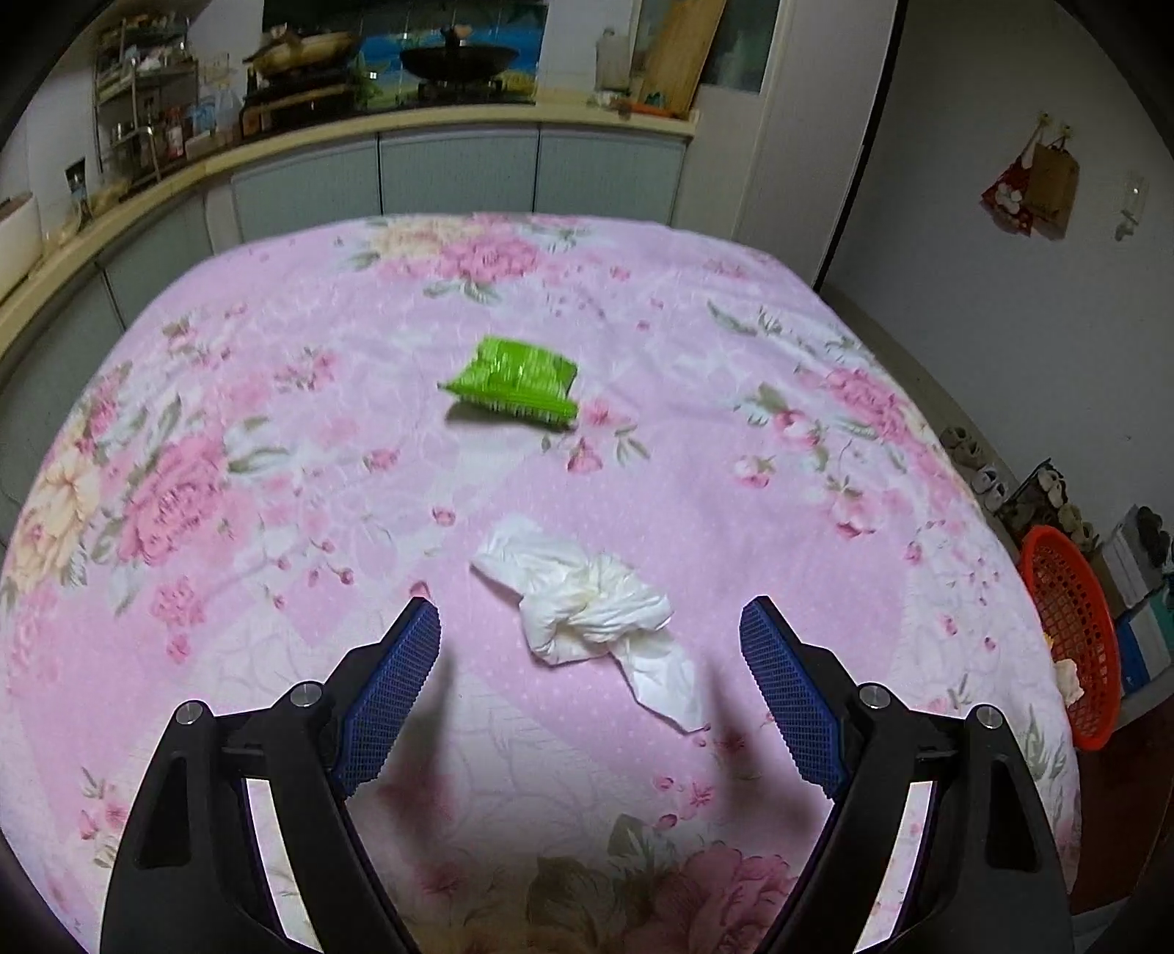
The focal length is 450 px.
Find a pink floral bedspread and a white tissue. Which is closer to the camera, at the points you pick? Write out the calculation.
Pink floral bedspread: at (263, 472), depth ≈ 16.9 cm
White tissue: at (585, 607), depth ≈ 13.3 cm
Compare the depths: 13.3 < 16.9
Closer to the camera: white tissue
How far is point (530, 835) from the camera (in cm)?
10.2
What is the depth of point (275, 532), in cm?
15.2
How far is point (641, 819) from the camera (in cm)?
10.9
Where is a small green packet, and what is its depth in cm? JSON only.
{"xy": [519, 379], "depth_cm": 19.4}
